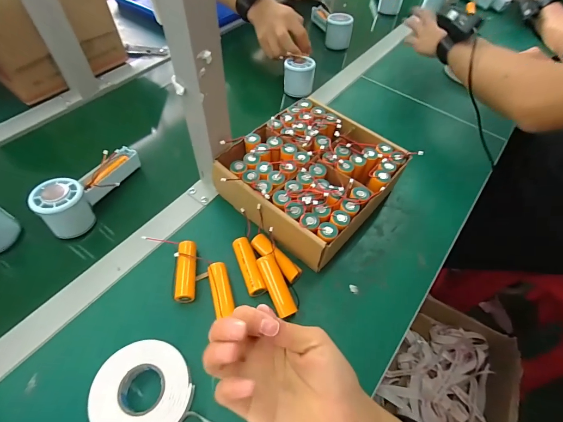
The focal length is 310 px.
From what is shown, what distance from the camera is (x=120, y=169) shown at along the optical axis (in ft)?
1.476

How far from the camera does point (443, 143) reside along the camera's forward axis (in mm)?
618

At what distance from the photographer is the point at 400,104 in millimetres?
674

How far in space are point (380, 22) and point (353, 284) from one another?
79.7 centimetres

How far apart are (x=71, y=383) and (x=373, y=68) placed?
0.782m

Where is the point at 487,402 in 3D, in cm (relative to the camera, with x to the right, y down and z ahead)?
(47.0, 43.5, 73.1)

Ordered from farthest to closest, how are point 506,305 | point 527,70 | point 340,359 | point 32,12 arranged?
point 506,305 → point 32,12 → point 527,70 → point 340,359

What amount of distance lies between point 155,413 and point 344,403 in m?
0.186

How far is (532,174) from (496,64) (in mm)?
312

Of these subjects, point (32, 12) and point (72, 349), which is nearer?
point (72, 349)

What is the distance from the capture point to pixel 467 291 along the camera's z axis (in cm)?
85.9

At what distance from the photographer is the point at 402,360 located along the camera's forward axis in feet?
2.490

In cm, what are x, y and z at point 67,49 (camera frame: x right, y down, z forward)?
(-36.1, -27.2, 51.9)

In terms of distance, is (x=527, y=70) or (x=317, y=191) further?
(x=527, y=70)

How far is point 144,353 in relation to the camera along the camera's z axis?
314mm

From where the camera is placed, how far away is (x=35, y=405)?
0.980 ft

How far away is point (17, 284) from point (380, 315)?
0.465 meters

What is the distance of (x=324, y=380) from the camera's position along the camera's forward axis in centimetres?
21.1

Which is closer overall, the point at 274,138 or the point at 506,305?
the point at 274,138

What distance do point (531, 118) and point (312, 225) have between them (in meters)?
0.337

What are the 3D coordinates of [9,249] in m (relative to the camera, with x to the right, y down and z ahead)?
(-0.356, 0.050, 0.403)

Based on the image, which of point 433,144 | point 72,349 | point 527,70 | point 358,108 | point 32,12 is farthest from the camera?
point 358,108

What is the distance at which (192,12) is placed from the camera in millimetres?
272
